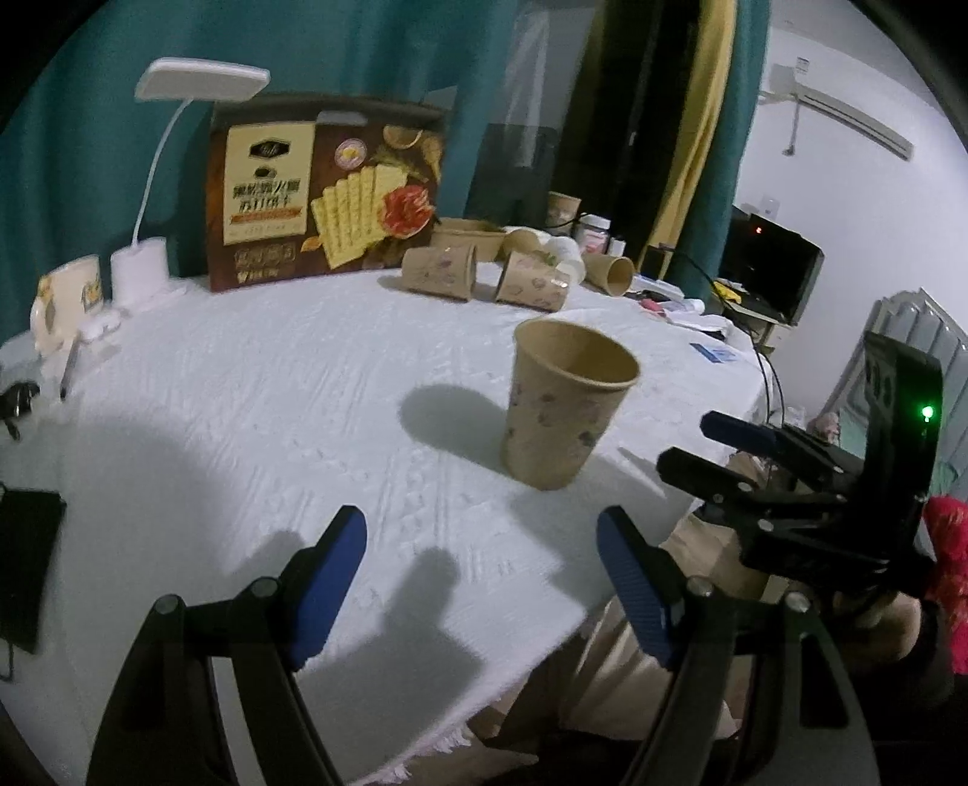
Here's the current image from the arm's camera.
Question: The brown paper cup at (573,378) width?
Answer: 5.7 cm, roughly.

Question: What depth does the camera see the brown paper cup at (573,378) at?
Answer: About 16.9 cm.

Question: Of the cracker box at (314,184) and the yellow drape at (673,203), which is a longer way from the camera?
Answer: That's the yellow drape.

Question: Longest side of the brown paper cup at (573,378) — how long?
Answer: Maybe 10.2 cm.

